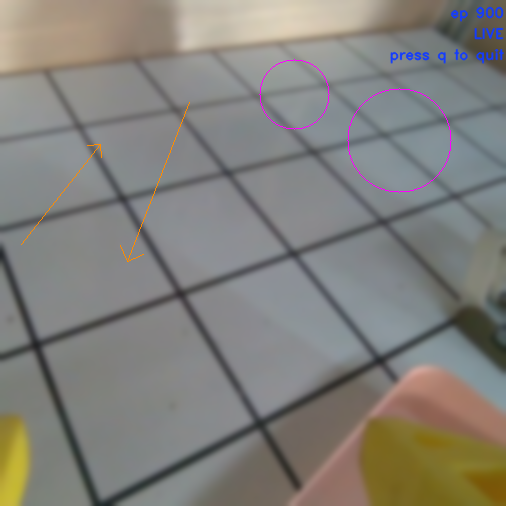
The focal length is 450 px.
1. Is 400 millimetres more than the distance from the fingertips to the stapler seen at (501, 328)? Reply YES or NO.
YES
